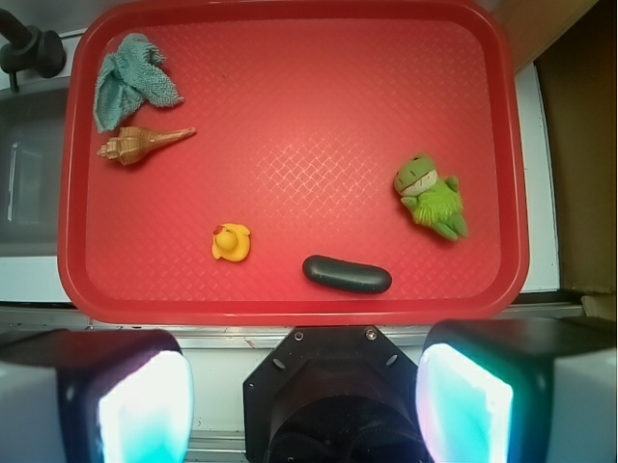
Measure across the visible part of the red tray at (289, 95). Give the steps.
True size ~ 46.7 cm
Opposite edges: (63, 163), (520, 163)
Size in the image = 520 - 63 = 457 px
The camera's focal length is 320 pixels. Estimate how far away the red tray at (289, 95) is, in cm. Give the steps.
Depth = focal length * true size / size in the image = 320 * 46.7 / 457 = 32.7 cm
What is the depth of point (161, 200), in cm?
32.4
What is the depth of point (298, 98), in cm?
33.0
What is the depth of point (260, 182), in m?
0.325
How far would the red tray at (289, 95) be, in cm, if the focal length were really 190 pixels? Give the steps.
Depth = focal length * true size / size in the image = 190 * 46.7 / 457 = 19.4 cm
